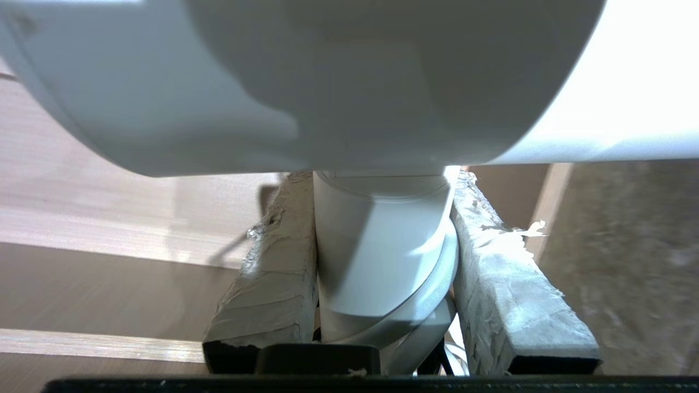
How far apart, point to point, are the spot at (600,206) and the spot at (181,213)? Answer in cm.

39.9

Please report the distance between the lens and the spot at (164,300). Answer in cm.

30.3

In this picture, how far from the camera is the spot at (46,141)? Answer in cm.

28.1

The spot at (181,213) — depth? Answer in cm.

32.1

